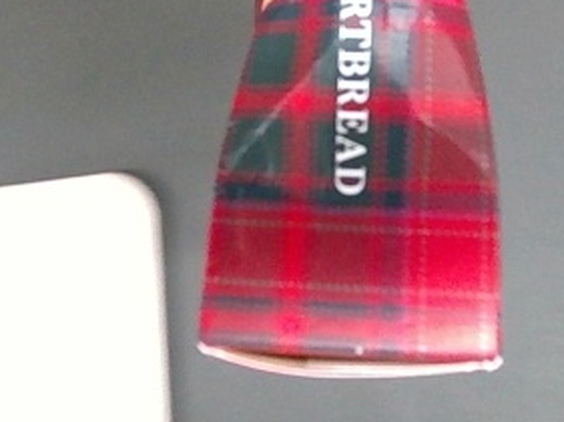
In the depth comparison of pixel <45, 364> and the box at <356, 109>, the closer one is the box at <356, 109>.
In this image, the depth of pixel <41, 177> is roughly 52.4 centimeters.
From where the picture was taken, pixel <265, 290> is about 10.6 centimeters away.
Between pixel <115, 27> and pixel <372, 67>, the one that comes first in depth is pixel <372, 67>.
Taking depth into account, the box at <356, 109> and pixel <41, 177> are 45.1 centimeters apart.
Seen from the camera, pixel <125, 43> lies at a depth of 52.2 centimeters.
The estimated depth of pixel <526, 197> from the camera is 46.8 centimeters.
